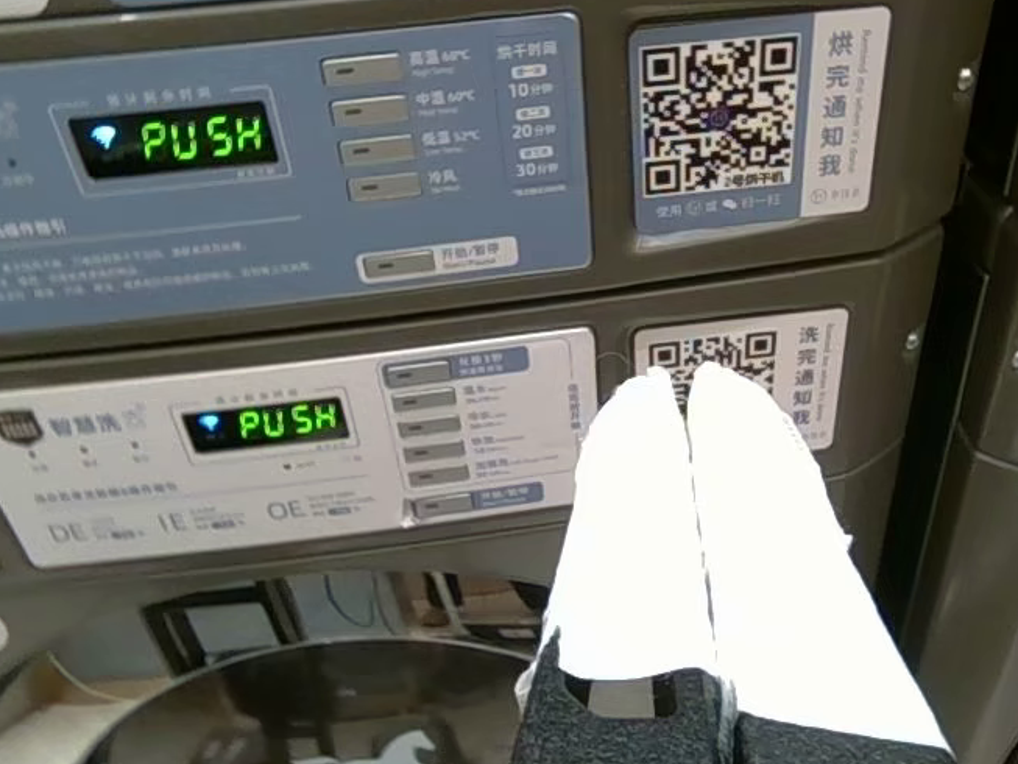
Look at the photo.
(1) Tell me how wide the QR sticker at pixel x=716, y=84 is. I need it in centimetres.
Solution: 6.3
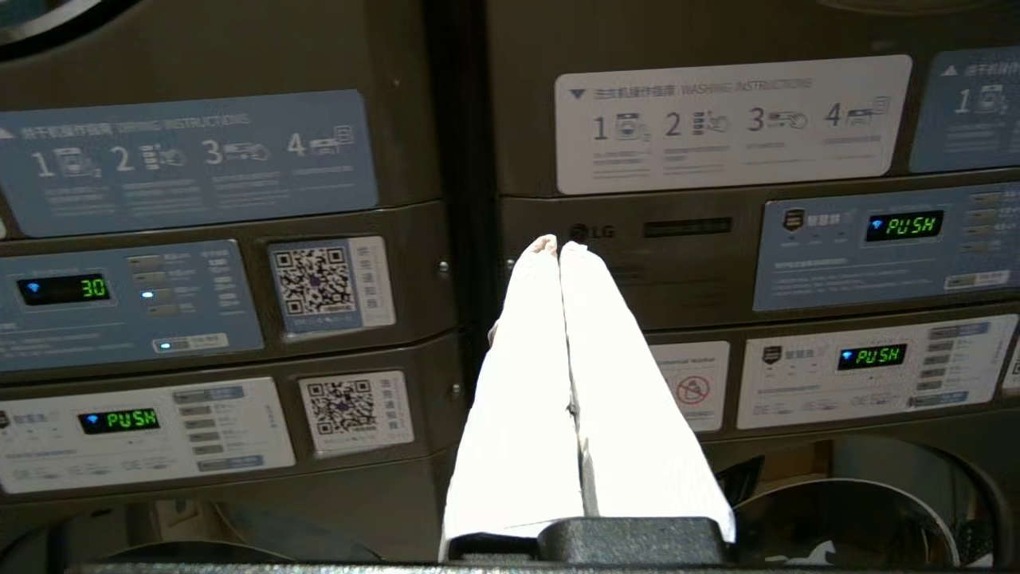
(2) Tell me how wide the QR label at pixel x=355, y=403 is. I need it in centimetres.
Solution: 9.9
